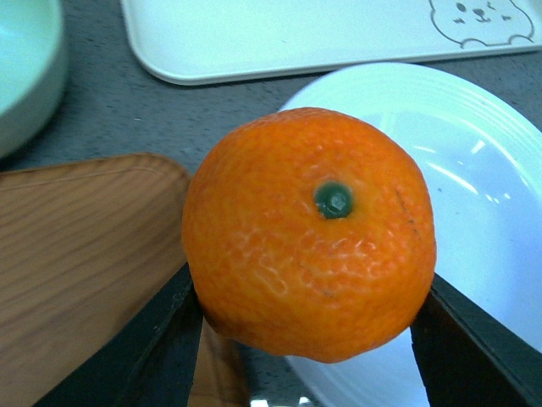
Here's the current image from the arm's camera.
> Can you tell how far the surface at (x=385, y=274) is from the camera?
7.0 centimetres
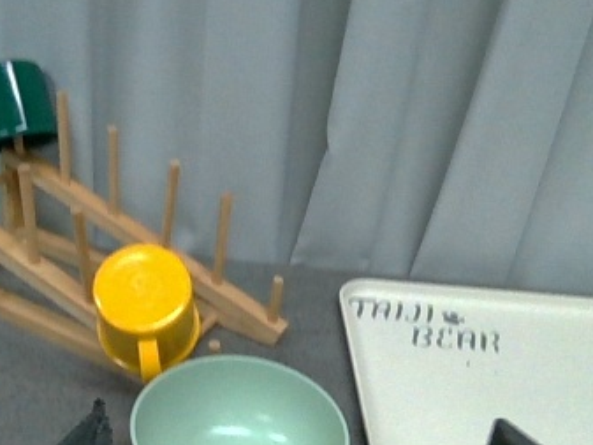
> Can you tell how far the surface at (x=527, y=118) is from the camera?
66.2 centimetres
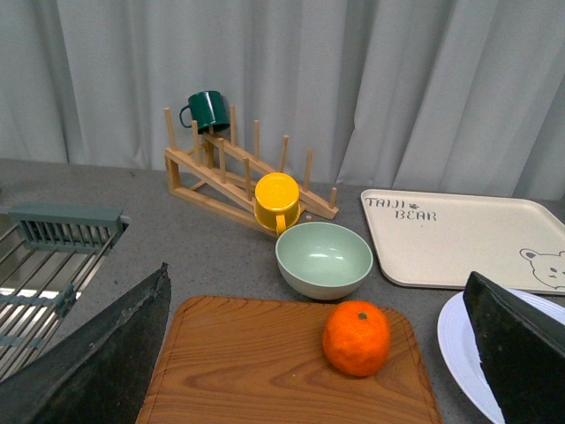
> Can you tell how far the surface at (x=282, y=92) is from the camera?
68.4 centimetres
